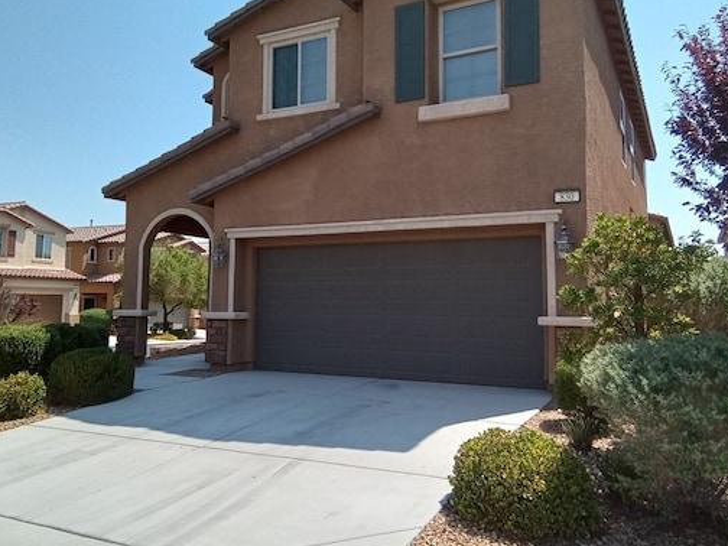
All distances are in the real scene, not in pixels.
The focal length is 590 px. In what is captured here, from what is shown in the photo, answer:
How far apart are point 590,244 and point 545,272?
2.79m

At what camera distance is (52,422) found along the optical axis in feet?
27.0

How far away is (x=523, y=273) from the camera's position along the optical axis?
33.1 feet

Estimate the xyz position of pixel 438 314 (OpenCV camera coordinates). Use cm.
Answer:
(132, 72, 1068)

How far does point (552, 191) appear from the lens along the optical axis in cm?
961

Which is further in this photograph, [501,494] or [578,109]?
[578,109]

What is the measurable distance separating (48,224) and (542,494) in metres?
41.8

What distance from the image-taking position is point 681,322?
6596mm

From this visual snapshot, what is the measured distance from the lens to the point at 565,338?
8.20 meters

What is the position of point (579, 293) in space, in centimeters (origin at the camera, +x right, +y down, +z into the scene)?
(252, 24, 705)

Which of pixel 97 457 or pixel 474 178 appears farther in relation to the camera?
pixel 474 178

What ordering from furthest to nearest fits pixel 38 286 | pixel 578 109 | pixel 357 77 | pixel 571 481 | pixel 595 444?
1. pixel 38 286
2. pixel 357 77
3. pixel 578 109
4. pixel 595 444
5. pixel 571 481

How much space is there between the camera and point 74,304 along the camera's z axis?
39.5m

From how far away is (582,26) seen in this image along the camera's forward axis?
31.7 feet

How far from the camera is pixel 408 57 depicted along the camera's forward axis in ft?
35.7

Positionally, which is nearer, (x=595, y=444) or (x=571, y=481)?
(x=571, y=481)

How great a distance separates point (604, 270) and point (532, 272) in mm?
2966

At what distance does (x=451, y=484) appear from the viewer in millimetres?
5002

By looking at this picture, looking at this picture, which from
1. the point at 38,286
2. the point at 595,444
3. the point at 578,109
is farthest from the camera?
the point at 38,286

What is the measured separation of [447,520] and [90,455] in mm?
4187

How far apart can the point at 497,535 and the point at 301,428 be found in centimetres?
341

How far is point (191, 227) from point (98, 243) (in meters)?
32.5

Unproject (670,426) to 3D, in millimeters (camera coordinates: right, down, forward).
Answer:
(2048, 1022, 4093)
